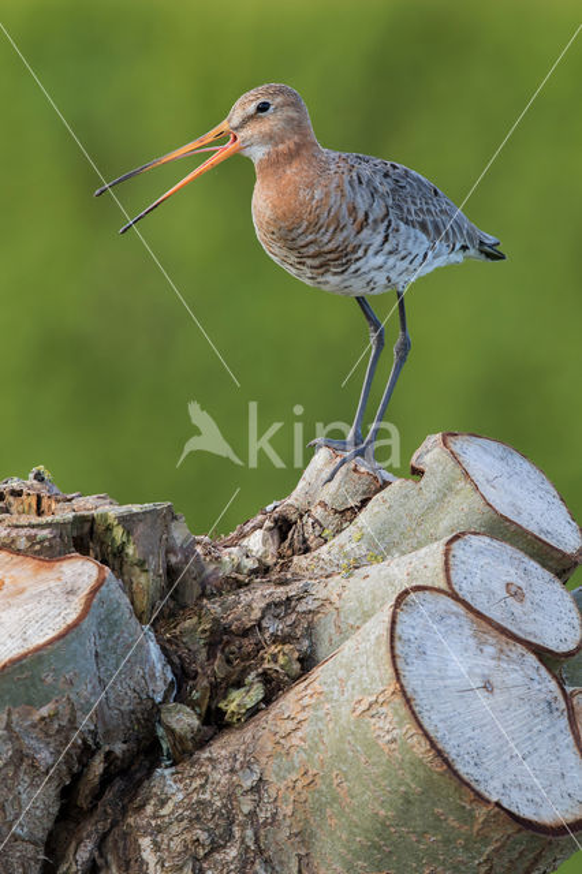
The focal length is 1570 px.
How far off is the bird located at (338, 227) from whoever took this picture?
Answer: About 132.6cm.
